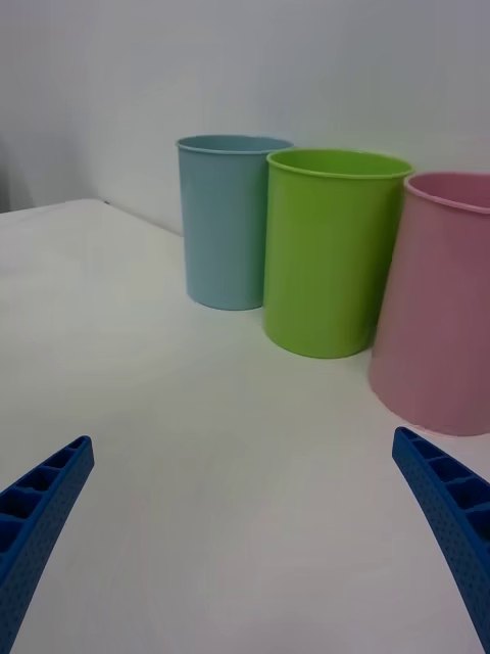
please estimate depth for pixel (392, 167)
=> 476mm
How far does the camera sit from pixel (158, 189)?
=> 875mm
what depth is pixel (87, 334) at
=> 535mm
1000mm — is pixel (337, 75) closer than that to the camera? Yes or no?
=> yes
Give me the range from the camera to pixel (274, 354).
=> 508mm
Is pixel (245, 471) less than 200mm away from where the picture was taken? Yes or no?
=> no
Now find how far pixel (158, 189) is from pixel (245, 471).
=> 699mm
